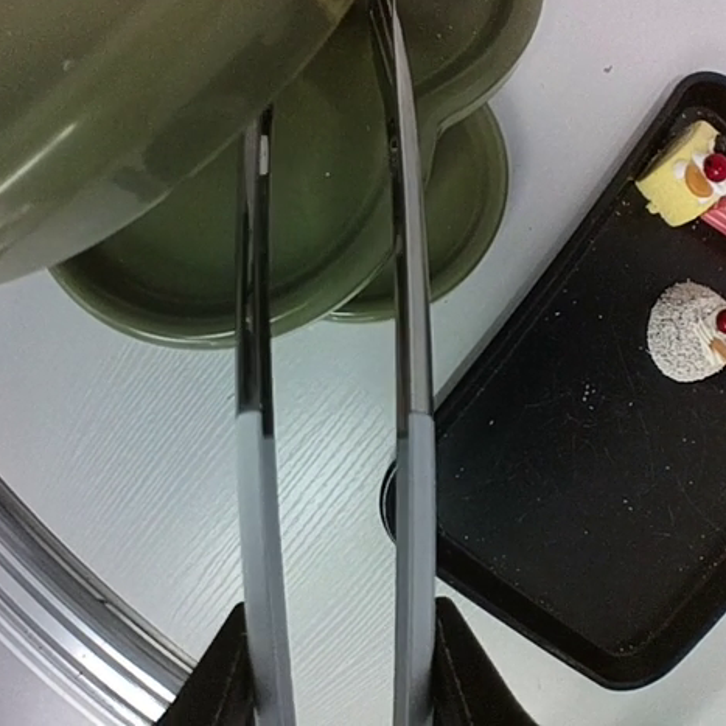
1. From the camera's perspective, if the gripper moves sideways to knock the yellow cake aside, is the gripper side farthest from the yellow cake its left or right?
Left
2. Starting at the middle of the photo, does the path to the black tray located at (x=616, y=499) head away from or towards the right border?
Towards
